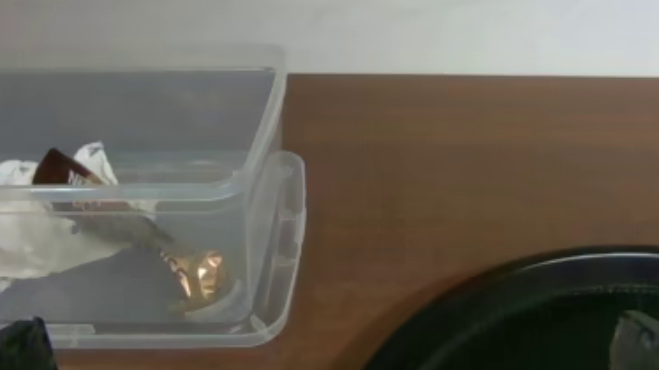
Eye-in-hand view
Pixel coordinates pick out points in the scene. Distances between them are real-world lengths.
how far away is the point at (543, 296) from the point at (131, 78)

Roughly 324 mm

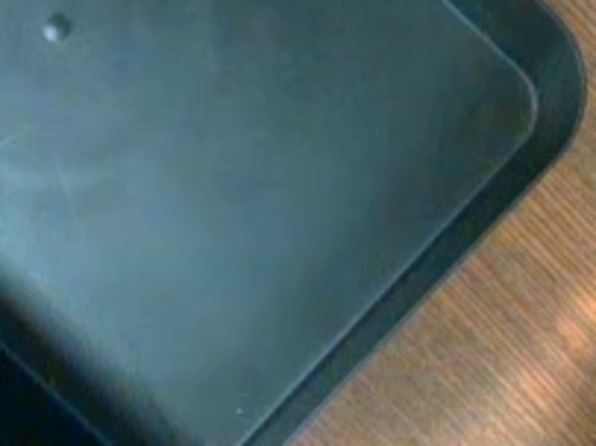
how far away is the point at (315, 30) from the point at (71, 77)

Roughly 74 mm

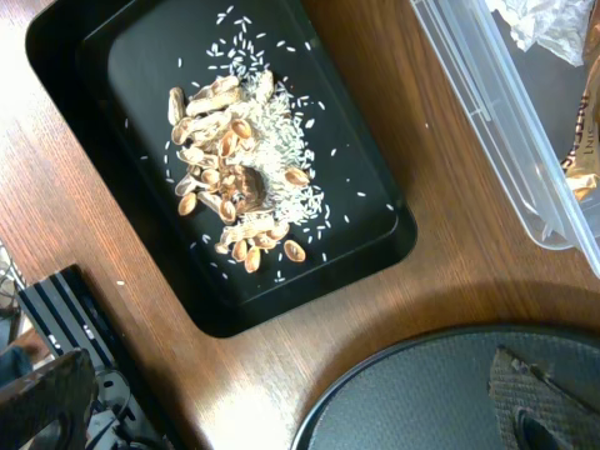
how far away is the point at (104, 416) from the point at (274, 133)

Roughly 310 mm

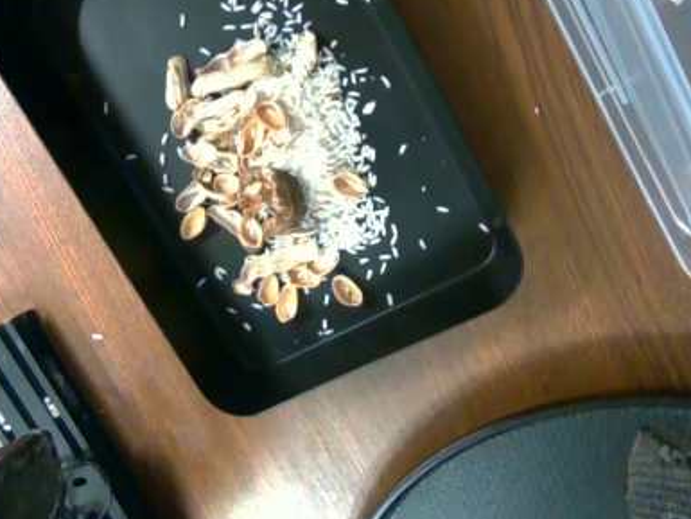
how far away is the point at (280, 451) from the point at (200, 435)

Roughly 54 mm

